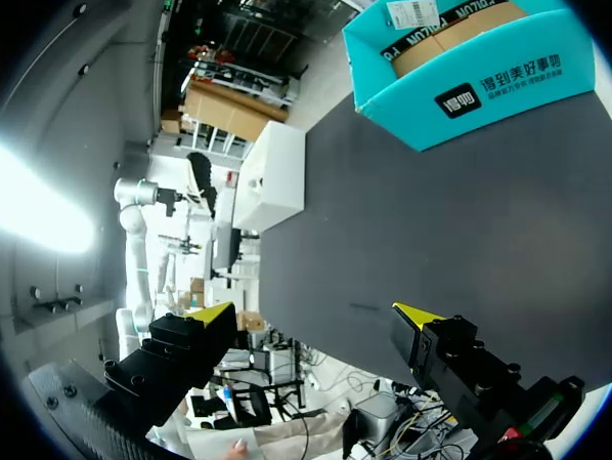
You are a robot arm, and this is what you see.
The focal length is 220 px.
Q: what is distance of the surface at 300,199 to the camera
[centimetres] Roughly is fine. Tell me briefly.
A: About 67 cm from the camera.
Q: Please estimate how far the surface at 300,199 lies from the surface at 313,322. [centimetres] Roughly is fine. Tell me briefly.
A: Close to 37 cm.
Q: Say how far the surface at 368,249 is from the surface at 167,134. [centimetres] Roughly is fine. Tell me briefly.
A: Somewhere around 568 cm.
Q: What's the straight distance from the surface at 230,363 over to the surface at 279,284 in centimetres? Roughly is fine. Answer in a sentence.
A: It comes to 191 cm.
Q: Is the surface at 230,363 more remote from the camera than the surface at 333,322? True or false?
A: true
Q: Give the depth of the surface at 167,134 relative to the camera. [centimetres] Roughly is fine. Tell me briefly.
A: Close to 416 cm.
Q: is the surface at 279,284 closer than 39 cm to the camera
True or false?
A: false
Q: Give me the range from the camera to the surface at 368,249. [centimetres] Roughly is fine. Answer in a sentence.
A: The surface at 368,249 sits about 42 cm away.
